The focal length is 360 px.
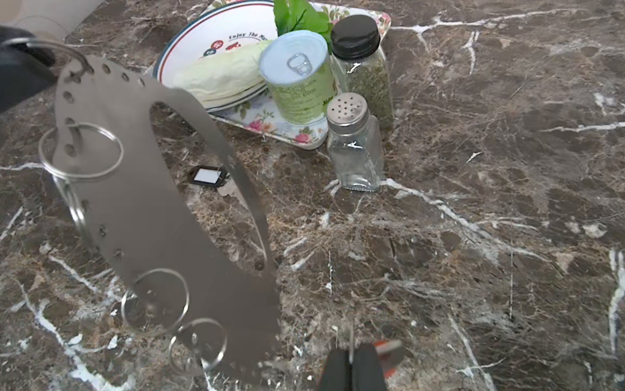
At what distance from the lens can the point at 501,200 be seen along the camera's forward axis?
0.966 feet

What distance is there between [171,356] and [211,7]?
0.46 meters

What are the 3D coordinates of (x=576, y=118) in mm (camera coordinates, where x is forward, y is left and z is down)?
(309, -253, -69)

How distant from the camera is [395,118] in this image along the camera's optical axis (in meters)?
0.37

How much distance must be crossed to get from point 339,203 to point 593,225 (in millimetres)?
213

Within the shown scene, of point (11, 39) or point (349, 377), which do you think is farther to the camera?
point (11, 39)

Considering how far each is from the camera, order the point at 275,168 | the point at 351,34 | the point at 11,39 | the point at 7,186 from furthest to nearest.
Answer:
the point at 7,186, the point at 275,168, the point at 351,34, the point at 11,39

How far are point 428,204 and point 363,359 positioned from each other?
24.4 cm

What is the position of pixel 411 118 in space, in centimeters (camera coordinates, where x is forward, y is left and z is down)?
(36.3, -10.7, -7.7)

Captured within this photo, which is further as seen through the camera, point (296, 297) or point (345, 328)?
point (296, 297)

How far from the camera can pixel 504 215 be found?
0.29 m

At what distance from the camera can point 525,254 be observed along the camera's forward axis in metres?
0.27

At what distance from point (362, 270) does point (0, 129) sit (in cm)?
56.6

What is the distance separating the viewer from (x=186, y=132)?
448 millimetres

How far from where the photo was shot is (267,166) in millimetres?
386

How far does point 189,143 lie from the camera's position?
1.432ft

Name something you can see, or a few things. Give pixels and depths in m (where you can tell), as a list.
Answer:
- green can (298, 75): 0.348 m
- black key (207, 176): 0.400 m
- floral tray (284, 131): 0.401 m
- keyring (173, 236)
- dark-lidded spice jar (361, 70): 0.299 m
- white plate (196, 42): 0.511 m

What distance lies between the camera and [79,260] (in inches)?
15.56
